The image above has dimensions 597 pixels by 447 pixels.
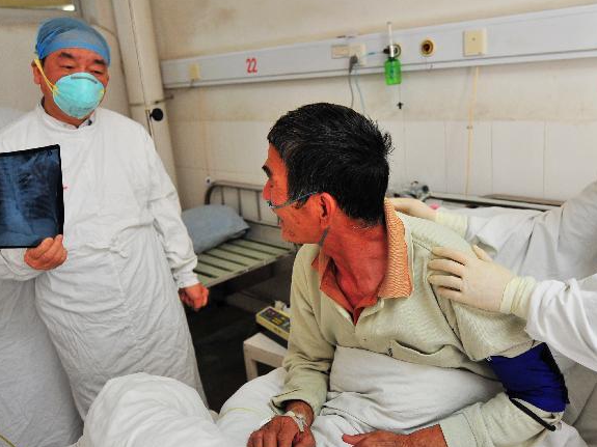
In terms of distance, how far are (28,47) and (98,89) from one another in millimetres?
1778

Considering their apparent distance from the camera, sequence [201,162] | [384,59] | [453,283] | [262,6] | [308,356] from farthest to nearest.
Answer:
[201,162] → [262,6] → [384,59] → [308,356] → [453,283]

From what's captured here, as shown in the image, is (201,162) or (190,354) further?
(201,162)

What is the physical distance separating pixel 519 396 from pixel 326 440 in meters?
0.41

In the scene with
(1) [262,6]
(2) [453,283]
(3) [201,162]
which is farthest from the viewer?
(3) [201,162]

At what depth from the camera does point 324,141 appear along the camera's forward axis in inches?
41.0

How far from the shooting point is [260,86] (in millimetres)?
2947

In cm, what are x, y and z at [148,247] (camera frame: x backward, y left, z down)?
(-186, 50, 8)

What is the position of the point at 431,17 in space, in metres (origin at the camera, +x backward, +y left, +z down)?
(-2.17, -0.54, -0.84)

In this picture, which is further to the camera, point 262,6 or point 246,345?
point 262,6

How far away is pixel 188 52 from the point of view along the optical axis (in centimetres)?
333

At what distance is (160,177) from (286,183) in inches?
40.0

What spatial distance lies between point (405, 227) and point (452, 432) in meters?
0.43

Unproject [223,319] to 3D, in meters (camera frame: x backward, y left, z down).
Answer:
(-3.38, 0.46, 0.60)

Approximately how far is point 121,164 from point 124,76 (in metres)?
1.90

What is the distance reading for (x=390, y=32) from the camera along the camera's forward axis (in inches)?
87.1

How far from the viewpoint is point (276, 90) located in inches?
113

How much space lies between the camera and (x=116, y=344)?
1.78 meters

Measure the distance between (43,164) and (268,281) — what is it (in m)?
2.17

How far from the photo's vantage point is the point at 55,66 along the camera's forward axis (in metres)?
1.71

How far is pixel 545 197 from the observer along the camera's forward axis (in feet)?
6.55

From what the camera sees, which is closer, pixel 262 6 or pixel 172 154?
pixel 262 6

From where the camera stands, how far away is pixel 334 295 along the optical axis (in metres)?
1.20
